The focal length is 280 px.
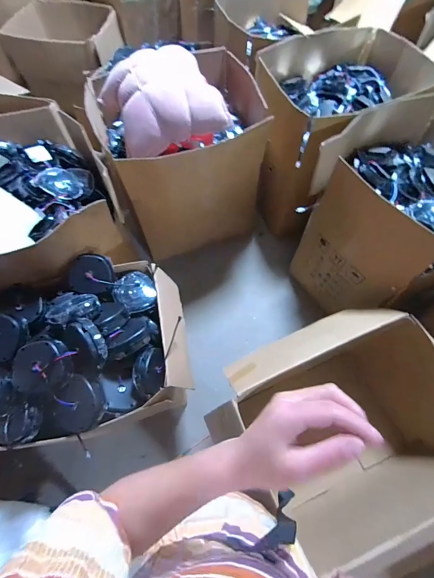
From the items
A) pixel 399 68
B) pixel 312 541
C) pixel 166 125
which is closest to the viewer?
pixel 166 125

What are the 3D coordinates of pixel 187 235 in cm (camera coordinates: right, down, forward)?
(-16.1, -28.7, 153.9)

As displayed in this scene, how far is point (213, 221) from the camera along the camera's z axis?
1532mm

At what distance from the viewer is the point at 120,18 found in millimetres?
1996

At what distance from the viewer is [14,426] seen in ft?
2.537

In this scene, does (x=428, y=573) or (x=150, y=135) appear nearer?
(x=150, y=135)

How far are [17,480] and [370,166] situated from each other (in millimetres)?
1803

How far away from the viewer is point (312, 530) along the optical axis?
106.6 cm

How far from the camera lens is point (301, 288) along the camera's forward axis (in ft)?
4.909

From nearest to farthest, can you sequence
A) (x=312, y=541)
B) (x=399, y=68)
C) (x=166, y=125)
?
1. (x=166, y=125)
2. (x=312, y=541)
3. (x=399, y=68)

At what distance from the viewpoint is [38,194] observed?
105.9cm

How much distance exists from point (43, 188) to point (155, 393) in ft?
2.621

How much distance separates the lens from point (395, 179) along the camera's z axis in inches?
43.41

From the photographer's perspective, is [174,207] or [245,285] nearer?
[174,207]

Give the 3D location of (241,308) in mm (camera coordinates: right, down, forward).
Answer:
(150, 115, 1705)

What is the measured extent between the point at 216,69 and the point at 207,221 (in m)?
0.734

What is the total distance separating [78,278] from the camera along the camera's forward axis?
96.1cm

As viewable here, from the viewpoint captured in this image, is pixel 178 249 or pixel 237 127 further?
pixel 178 249

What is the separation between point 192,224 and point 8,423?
1.111 metres

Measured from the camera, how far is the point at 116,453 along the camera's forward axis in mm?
1134

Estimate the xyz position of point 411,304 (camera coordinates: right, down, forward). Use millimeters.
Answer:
(683, 55, 996)

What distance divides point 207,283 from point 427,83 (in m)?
1.372

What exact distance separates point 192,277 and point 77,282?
76.7 centimetres
